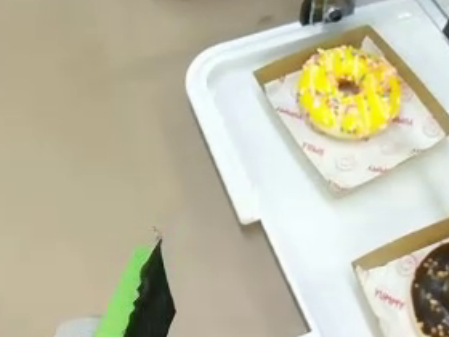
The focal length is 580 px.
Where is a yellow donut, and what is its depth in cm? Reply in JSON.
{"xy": [350, 89], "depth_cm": 52.3}
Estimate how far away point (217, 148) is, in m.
0.477
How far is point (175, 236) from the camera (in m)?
0.453
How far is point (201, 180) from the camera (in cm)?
48.5
